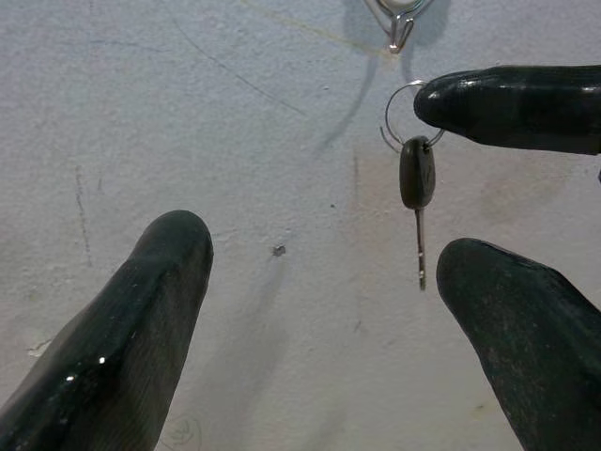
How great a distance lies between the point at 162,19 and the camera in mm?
184

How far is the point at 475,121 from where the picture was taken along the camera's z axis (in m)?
0.13

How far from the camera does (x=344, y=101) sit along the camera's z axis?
0.21 m

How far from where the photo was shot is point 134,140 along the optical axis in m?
0.20

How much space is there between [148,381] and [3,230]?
7.56 inches

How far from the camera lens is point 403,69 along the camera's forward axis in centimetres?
21.4

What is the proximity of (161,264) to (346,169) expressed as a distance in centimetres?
16.8

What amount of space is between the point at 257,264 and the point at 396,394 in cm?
14.8

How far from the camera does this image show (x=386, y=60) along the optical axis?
0.21 meters

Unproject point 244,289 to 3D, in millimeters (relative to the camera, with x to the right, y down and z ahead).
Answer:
(-37, 41, 238)

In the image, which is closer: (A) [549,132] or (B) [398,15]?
(A) [549,132]

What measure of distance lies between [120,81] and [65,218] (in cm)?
8.0

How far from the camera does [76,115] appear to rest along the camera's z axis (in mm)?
190

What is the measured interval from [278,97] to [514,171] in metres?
0.15

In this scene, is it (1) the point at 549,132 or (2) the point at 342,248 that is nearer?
(1) the point at 549,132

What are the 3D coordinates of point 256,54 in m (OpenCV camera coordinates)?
(-0.025, -0.088, 0.199)

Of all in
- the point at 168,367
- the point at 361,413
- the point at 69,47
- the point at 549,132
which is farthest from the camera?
the point at 361,413

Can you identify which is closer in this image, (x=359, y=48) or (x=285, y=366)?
(x=359, y=48)

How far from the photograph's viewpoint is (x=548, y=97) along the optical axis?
0.12 metres

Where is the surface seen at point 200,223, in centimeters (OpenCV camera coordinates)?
(-2.7, 0.0, 10.0)

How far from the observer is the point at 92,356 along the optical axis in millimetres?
56

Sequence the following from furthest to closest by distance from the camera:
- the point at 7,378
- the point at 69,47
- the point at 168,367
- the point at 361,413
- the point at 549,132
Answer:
1. the point at 361,413
2. the point at 7,378
3. the point at 69,47
4. the point at 549,132
5. the point at 168,367
